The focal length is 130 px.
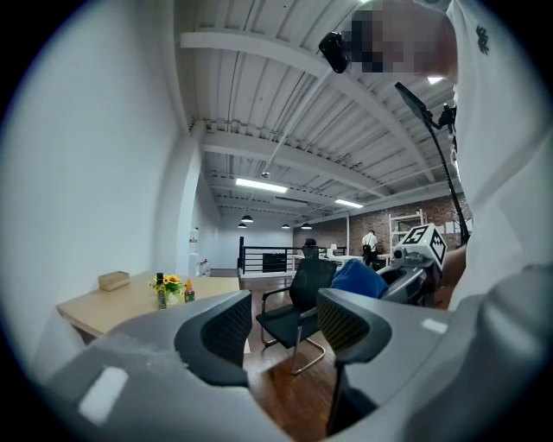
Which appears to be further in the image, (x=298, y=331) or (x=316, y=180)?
(x=316, y=180)

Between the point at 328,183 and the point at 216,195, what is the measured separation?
4070 mm

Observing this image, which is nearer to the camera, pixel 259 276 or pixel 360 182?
pixel 360 182

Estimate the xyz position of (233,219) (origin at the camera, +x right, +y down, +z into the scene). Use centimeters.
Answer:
(-179.7, -12.6, 501.4)

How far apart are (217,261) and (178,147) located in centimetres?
426.3

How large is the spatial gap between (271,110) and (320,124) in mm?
770

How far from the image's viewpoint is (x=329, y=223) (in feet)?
17.28

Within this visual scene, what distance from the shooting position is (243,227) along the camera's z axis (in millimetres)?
5014

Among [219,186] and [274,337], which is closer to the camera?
[274,337]

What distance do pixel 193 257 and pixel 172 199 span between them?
3.708ft

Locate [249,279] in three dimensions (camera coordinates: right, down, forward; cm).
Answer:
(-88.7, 168.8, 366.5)

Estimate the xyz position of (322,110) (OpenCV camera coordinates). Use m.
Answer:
(0.609, -1.579, 1.434)

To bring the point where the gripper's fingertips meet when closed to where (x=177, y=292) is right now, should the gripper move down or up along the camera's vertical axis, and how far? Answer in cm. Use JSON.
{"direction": "down", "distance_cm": 33.7}

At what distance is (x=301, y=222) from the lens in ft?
18.24

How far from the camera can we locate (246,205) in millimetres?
5031

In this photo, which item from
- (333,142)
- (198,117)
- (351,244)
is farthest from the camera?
(351,244)

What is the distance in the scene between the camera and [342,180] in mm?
2727

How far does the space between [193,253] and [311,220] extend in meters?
4.65

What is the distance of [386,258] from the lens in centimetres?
297.1

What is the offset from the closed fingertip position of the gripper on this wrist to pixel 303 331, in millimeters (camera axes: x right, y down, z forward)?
(178, 771, 697)

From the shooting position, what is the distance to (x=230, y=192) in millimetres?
4572

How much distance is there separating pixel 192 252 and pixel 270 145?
2.39 m

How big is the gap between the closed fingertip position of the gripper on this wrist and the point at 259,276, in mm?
4117

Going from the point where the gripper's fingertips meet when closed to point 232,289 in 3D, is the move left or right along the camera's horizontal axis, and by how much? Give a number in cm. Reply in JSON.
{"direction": "left", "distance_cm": 37.5}

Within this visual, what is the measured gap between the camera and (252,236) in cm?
503.3

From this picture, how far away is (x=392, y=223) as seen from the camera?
314.2 cm

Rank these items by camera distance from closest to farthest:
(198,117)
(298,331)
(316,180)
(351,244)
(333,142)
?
(298,331)
(198,117)
(333,142)
(316,180)
(351,244)
